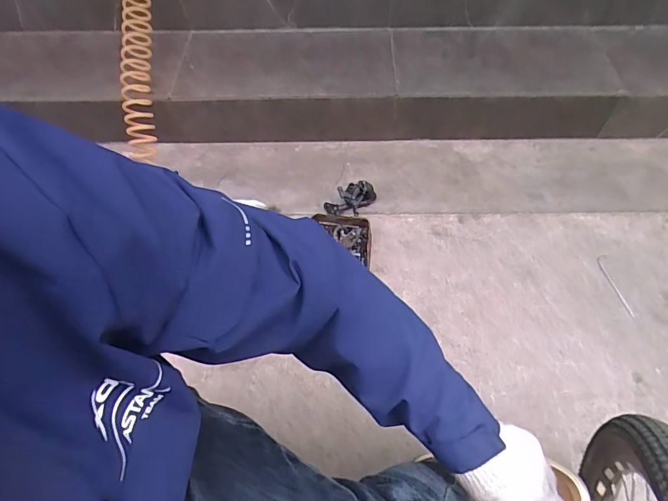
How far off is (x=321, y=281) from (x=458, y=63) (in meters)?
0.91

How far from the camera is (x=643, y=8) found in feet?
3.45

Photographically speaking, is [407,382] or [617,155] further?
[617,155]

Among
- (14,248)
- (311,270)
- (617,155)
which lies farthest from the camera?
(617,155)

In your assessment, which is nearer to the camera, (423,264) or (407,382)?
(407,382)

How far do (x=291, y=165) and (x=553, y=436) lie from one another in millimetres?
950

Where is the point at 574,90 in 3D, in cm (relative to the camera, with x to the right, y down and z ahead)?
(62.6, -41.8, 107.1)

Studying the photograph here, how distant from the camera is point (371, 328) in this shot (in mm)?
384

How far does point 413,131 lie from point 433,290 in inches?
18.58

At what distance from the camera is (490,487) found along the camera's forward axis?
0.43m

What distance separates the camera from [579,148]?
3.597ft

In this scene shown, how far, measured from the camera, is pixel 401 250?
3.286 feet

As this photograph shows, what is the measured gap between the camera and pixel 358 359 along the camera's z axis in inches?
15.22

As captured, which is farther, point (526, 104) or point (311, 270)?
point (526, 104)

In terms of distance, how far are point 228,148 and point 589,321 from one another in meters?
1.05

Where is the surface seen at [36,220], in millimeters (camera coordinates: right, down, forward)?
(-122, -12, 176)

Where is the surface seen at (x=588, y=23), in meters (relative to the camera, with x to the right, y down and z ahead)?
(0.672, -0.599, 1.084)

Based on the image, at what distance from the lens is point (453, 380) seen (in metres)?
0.43

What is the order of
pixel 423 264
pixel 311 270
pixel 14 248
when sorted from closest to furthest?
pixel 14 248, pixel 311 270, pixel 423 264

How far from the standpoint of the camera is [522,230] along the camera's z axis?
3.319 ft

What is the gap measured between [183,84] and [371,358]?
1.05 meters

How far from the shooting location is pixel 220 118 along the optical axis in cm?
120.3

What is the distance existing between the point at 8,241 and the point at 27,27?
4.910 feet
